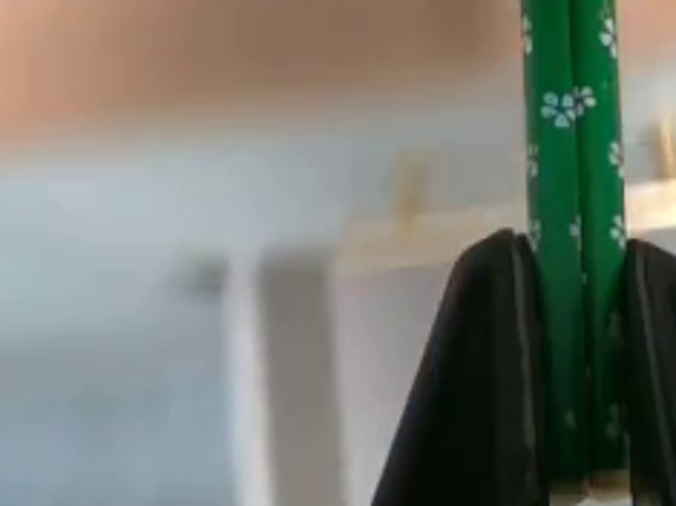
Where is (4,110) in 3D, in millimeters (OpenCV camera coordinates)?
(-91, -39, 284)

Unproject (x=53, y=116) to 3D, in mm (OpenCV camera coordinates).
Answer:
(-77, -38, 279)

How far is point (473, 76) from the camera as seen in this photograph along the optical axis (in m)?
0.251

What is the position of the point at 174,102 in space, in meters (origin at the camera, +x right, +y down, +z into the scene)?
(-0.043, -0.041, 0.271)

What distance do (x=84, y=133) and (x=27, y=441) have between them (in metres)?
0.914

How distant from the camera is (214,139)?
0.274 meters

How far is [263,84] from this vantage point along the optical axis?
0.870ft

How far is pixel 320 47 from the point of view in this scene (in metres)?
0.263

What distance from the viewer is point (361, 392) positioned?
60.6cm

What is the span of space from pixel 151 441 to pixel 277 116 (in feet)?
2.807

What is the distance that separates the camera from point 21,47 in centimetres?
28.7

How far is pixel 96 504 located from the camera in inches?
42.06

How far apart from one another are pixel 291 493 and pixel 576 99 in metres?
0.393

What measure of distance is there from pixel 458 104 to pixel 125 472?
89.2 cm

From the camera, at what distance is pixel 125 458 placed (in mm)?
1068

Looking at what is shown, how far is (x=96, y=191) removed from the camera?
1.032 feet
